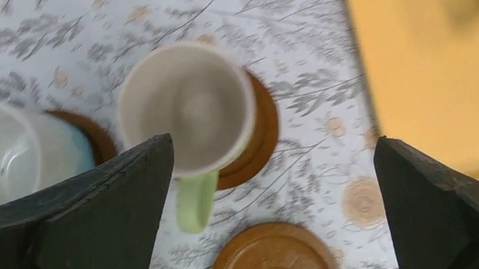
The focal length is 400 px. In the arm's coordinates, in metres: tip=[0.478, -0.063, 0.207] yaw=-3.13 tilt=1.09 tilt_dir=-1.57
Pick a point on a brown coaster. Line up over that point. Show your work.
Brown coaster: pixel (247, 166)
Going straight down, the gripper lands at: (273, 169)
Gap right in the image ≈ -0.022 m
Gap up in the image ≈ 0.001 m
Image right, in the arm's axes = (cos(yaw), sin(yaw)) = (cos(-3.13), sin(-3.13)) = (-1.000, -0.012)
Image up, in the arm's axes = (-sin(yaw), cos(yaw)) = (0.012, -1.000)
Move = gap right * image right + gap up * image up = -0.022 * (-1.000, -0.012) + 0.001 * (0.012, -1.000) = (0.022, -0.001) m
Goal = tip + move = (0.478, -0.063) + (0.022, -0.001) = (0.500, -0.064) m
Distance to move = sqrt(0.022^2 + (-0.001)^2) = 0.022 m
Lined up to begin with (within 0.02 m)? 0.022 >= 0.02, so no
